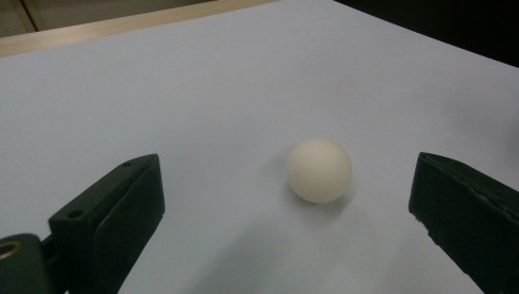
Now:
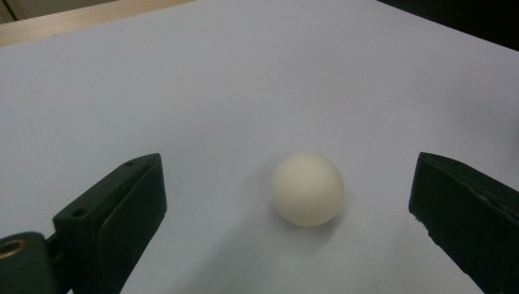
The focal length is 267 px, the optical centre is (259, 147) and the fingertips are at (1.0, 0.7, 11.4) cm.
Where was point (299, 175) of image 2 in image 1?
[313, 158]
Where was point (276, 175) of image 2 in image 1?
[291, 157]
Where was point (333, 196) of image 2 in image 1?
[342, 175]
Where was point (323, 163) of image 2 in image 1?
[335, 147]
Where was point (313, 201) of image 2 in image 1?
[325, 178]
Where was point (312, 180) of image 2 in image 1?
[324, 160]
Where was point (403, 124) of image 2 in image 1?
[405, 125]
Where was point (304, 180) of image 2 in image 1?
[317, 160]
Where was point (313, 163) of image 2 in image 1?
[326, 147]
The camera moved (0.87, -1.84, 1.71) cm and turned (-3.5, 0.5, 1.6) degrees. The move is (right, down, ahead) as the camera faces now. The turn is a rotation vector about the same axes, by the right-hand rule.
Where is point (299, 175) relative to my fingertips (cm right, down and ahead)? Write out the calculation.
Match in image 1: (313, 158)
Lens distortion: small
With the camera's turn undone = (313, 158) rotated by (3.5, -0.5, -1.6) degrees = (311, 140)
Parallax in y = 140 - 175 = -35 px
Pixels from centre = 140 - 147 = -7 px
Depth = (focal length * move down - pixels from centre * move ahead) / parallax = (267 * (-1.84) - (-7) * 1.71) / (-35) = (-491.28 - (-11.97)) / (-35) = -479.31 / (-35) = 13.7 cm
Right of the camera = (x - centre x) * depth / focal length = (299 - 259) * 13.7 / 267 = 2.1 cm
Down from the camera = (y - centre y) * depth / focal length = (175 - 147) * 13.7 / 267 = 1.4 cm
Offset = (right, down, depth) - fingertips = (2.1, 1.4, 13.7) - (1.0, 0.7, 11.4) = (1.1, 0.7, 2.3) cm
Would the fingertips close on that exact spot? no
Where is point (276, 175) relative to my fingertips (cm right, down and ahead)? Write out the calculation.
Match in image 1: (291, 157)
Lens distortion: small
With the camera's turn undone = (291, 157) rotated by (3.5, -0.5, -1.6) degrees = (289, 140)
Parallax in y = 140 - 175 = -35 px
Pixels from centre = 140 - 147 = -7 px
Depth = (focal length * move down - pixels from centre * move ahead) / parallax = (267 * (-1.84) - (-7) * 1.71) / (-35) = (-491.28 - (-11.97)) / (-35) = -479.31 / (-35) = 13.7 cm
Right of the camera = (x - centre x) * depth / focal length = (276 - 259) * 13.7 / 267 = 0.9 cm
Down from the camera = (y - centre y) * depth / focal length = (175 - 147) * 13.7 / 267 = 1.4 cm
Offset = (right, down, depth) - fingertips = (0.9, 1.4, 13.7) - (1.0, 0.7, 11.4) = (-0.1, 0.7, 2.3) cm
Would the fingertips close on that exact spot? no
